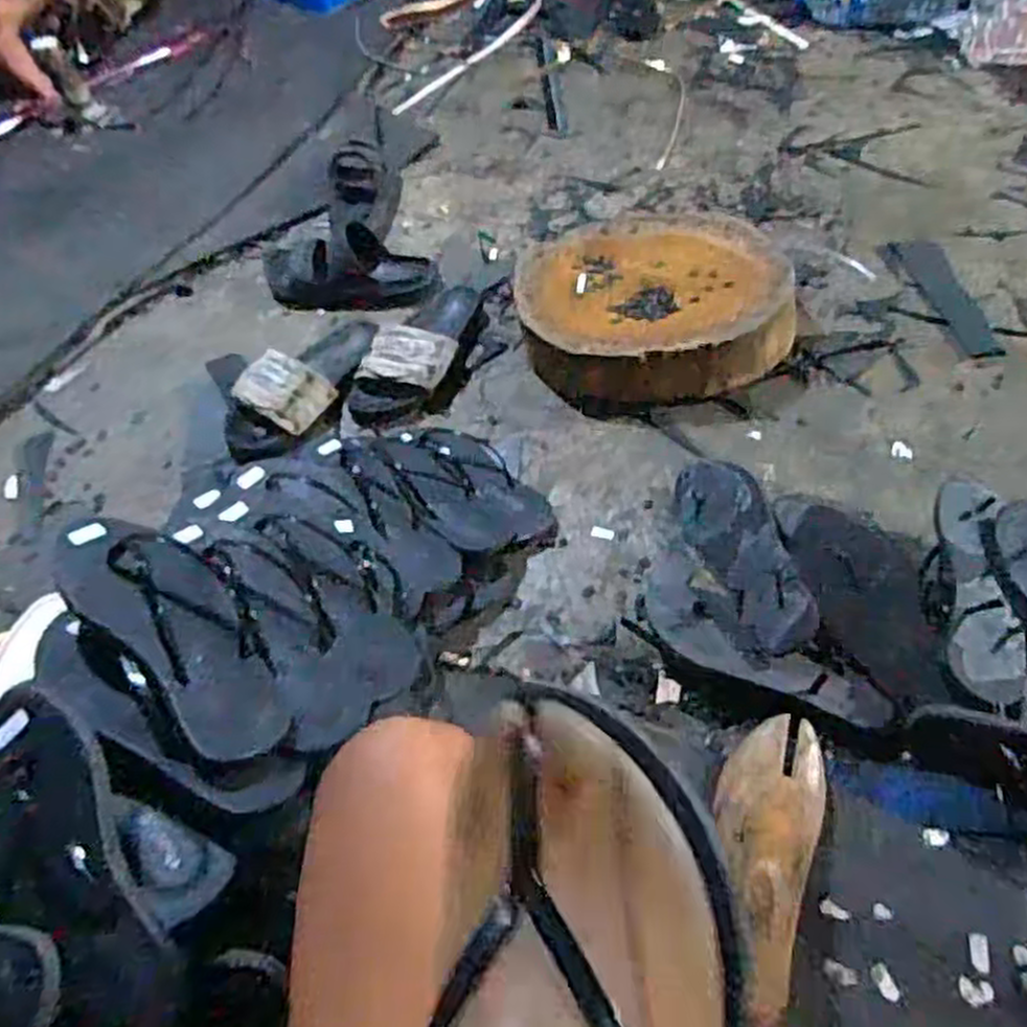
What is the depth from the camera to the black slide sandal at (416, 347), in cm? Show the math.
Edges: (457, 284), (380, 426)
Physical size across the view ≈ 22.0 cm
Size in the image = √((457 − 380)² + (426 − 284)²) = 162 px
Focal length ≈ 820 px
Depth = focal length × physical size ÷ size in the image = 820 × 22.0 ÷ 162 = 111.4 cm
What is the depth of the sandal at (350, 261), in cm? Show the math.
Edges: (264, 273), (437, 269)
Physical size across the view ≈ 25.8 cm
Size in the image = √((437 − 264)² + (273 − 269)²) = 173 px
Depth = focal length × physical size ÷ size in the image = 820 × 25.8 ÷ 173 = 122.3 cm
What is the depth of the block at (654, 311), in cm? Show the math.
Edges: (515, 311), (798, 311)
Physical size across the view ≈ 38.2 cm
Size in the image = 798 − 515 = 283 px
Depth = focal length × physical size ÷ size in the image = 820 × 38.2 ÷ 283 = 110.7 cm
